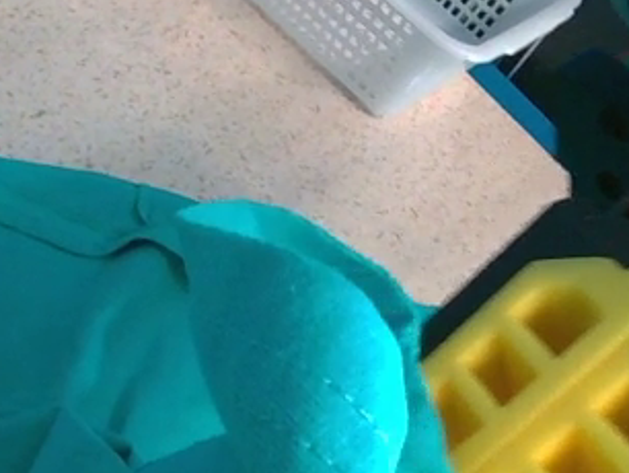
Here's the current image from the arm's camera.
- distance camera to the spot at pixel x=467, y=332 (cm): 12
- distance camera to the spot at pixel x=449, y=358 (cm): 12
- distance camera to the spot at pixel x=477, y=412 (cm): 12
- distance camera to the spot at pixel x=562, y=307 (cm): 12
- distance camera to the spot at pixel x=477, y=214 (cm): 60
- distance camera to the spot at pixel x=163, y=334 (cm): 40
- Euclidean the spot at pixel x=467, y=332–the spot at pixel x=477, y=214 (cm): 48
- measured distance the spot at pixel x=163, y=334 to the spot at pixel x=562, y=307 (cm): 31
